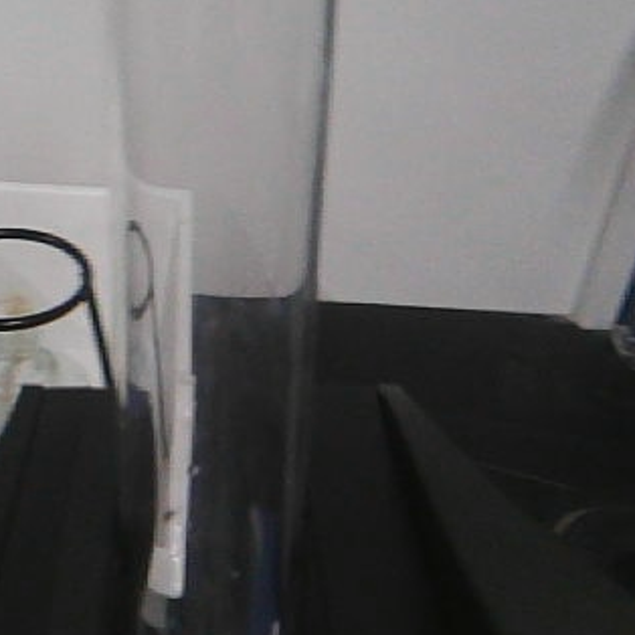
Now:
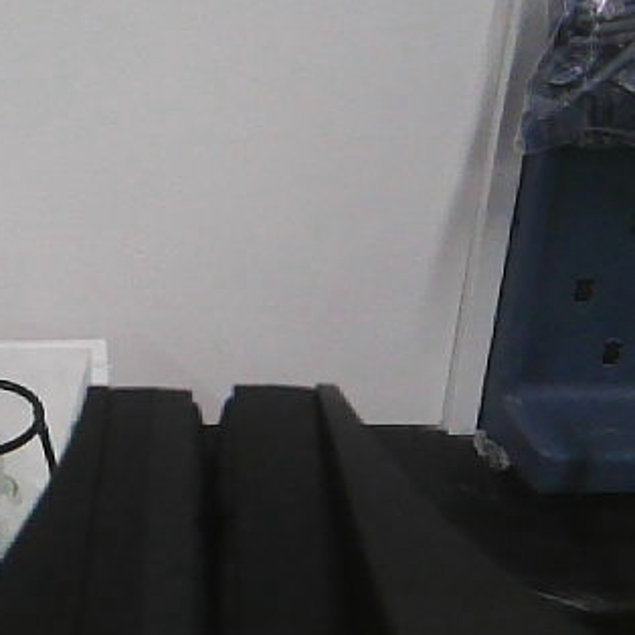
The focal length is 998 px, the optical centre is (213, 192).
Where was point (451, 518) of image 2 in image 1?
[590, 432]
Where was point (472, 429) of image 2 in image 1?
[610, 323]
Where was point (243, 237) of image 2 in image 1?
[353, 71]
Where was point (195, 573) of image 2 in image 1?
on the gripper
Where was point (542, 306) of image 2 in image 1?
out of view
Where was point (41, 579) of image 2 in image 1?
on the gripper
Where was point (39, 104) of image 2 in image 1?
out of view
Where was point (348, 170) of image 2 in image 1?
out of view
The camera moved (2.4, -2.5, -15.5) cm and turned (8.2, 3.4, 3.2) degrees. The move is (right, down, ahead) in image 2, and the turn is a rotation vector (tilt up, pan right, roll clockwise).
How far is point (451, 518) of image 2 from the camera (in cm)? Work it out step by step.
Match in image 1: (590, 432)
Lens distortion: small
With the camera's turn undone = (590, 432) rotated by (-8.2, -3.4, -3.2) degrees = (556, 562)
Disparity in x = 556 - 451 = 105 px
Pixels from centre = 556 - 213 = 343 px
Depth = (focal length * move right - pixels from centre * move ahead) / disparity = (998 * 2.4 - 343 * (-15.5)) / 105 = (2395.2 - (-5316.5)) / 105 = 7711.7 / 105 = 73.4 cm
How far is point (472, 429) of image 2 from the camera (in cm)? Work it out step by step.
Match in image 1: (610, 323)
Lens distortion: small
With the camera's turn undone = (610, 323) rotated by (-8.2, -3.4, -3.2) degrees = (563, 446)
Disparity in x = 563 - 472 = 91 px
Pixels from centre = 563 - 213 = 350 px
Depth = (focal length * move right - pixels from centre * move ahead) / disparity = (998 * 2.4 - 350 * (-15.5)) / 91 = (2395.2 - (-5425)) / 91 = 7820.2 / 91 = 85.9 cm
